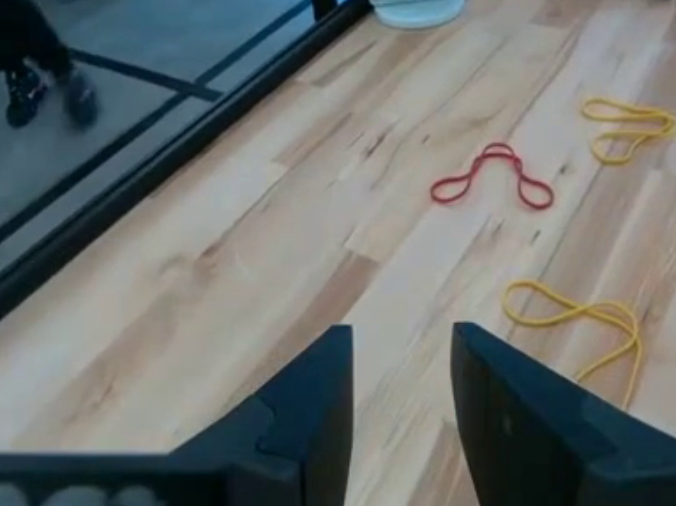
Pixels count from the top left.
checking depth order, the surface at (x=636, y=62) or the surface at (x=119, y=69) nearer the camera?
The surface at (x=636, y=62)
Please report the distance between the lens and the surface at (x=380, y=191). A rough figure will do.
About 461 mm
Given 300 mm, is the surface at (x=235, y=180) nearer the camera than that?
No
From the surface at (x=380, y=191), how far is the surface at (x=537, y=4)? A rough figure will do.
About 340 mm
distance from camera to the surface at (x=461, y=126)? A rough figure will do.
About 501 mm
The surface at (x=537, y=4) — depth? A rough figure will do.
About 628 mm
